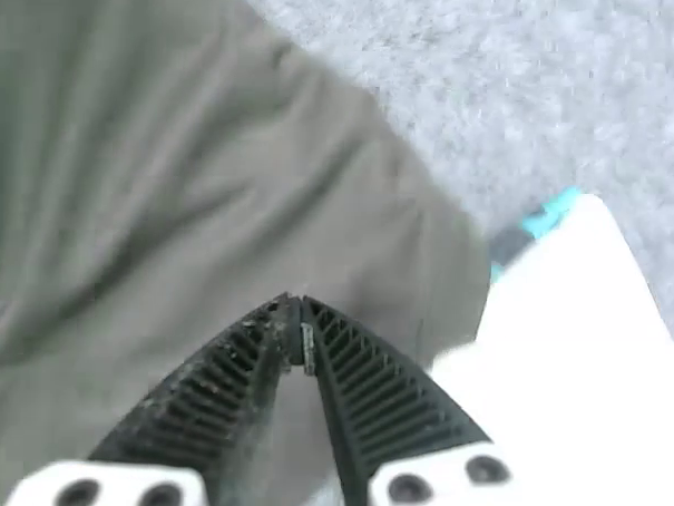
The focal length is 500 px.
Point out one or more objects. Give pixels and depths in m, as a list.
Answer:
- olive shirt (156, 181): 0.153 m
- white shirt (567, 315): 0.194 m

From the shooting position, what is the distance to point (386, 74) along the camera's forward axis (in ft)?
0.65

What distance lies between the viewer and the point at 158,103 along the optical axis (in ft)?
0.50

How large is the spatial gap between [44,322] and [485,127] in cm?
17.9

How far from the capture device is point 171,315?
0.16 metres

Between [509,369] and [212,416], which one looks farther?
[509,369]

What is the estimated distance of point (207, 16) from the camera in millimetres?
157

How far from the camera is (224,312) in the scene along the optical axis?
161 millimetres

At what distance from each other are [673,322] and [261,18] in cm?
24.8

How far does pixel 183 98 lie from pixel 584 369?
17.5 cm

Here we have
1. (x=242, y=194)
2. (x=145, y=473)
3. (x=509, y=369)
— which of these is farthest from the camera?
(x=509, y=369)

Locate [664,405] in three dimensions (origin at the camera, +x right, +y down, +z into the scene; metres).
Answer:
(0.135, 0.063, 0.210)

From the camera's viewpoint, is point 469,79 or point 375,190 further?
point 469,79

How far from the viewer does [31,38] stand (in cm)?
16.5

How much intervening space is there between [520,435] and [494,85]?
141 millimetres

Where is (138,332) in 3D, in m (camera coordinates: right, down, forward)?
(-0.060, 0.024, 0.155)

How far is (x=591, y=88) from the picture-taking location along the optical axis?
0.741ft

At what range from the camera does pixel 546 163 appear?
0.741 ft
